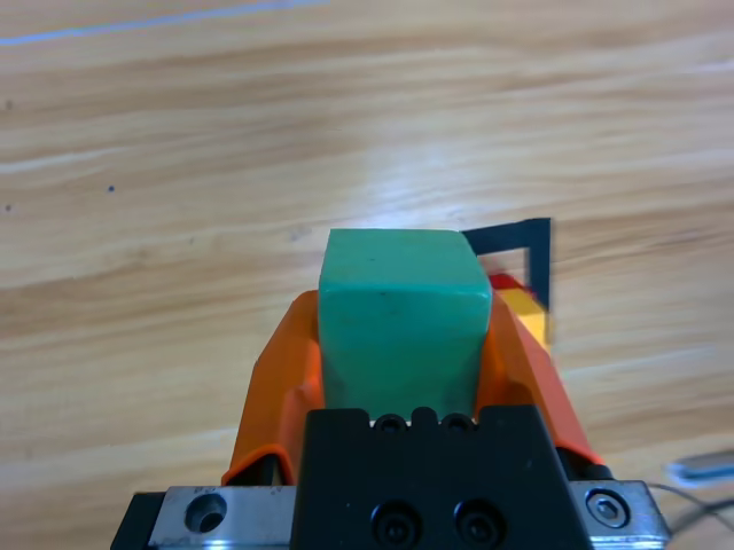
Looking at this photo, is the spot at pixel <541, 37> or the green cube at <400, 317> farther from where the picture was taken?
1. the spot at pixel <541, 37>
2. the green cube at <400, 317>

1. the spot at pixel <541, 37>

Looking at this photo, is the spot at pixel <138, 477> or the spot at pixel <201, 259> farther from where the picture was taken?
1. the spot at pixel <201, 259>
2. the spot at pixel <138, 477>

2. the spot at pixel <138, 477>

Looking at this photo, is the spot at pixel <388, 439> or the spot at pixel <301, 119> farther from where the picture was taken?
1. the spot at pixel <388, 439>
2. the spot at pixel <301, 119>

2. the spot at pixel <301, 119>

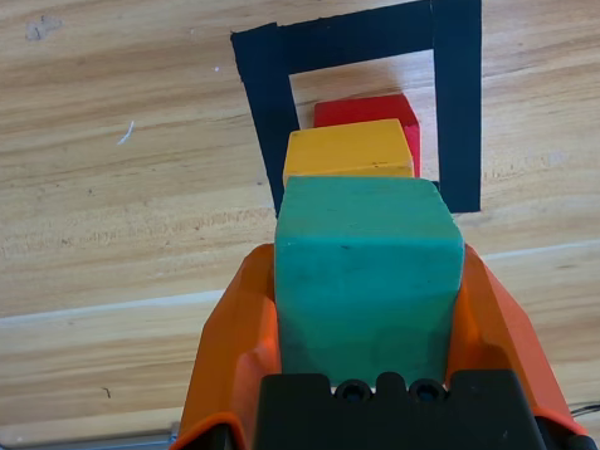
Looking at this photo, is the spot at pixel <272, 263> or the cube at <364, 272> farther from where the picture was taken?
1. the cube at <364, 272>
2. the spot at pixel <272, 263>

2. the spot at pixel <272, 263>

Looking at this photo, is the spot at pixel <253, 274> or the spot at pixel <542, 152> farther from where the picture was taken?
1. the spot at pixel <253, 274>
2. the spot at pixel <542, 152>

2. the spot at pixel <542, 152>

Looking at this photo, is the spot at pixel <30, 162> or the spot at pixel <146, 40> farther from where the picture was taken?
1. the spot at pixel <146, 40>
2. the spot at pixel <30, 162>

2. the spot at pixel <30, 162>

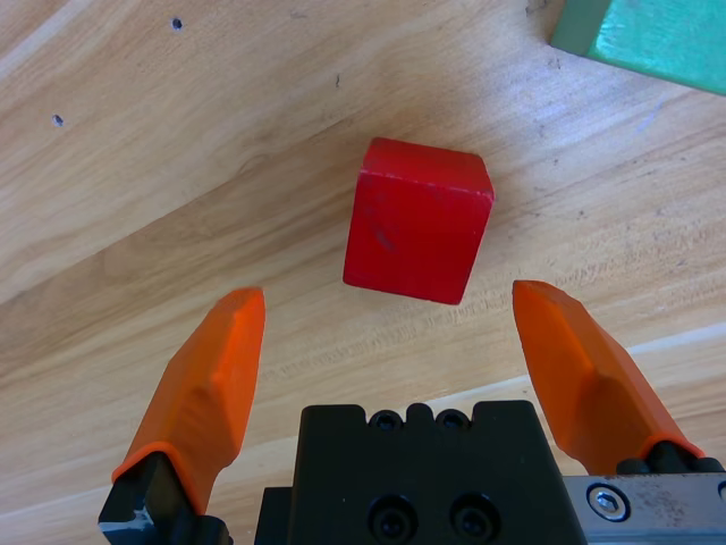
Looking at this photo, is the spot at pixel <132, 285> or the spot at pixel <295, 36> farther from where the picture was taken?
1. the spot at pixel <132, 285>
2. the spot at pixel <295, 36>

1. the spot at pixel <132, 285>

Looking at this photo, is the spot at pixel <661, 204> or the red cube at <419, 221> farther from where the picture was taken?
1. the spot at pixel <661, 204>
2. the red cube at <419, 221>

1. the spot at pixel <661, 204>

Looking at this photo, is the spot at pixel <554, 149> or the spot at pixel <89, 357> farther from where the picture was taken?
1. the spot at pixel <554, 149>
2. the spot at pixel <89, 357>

2. the spot at pixel <89, 357>

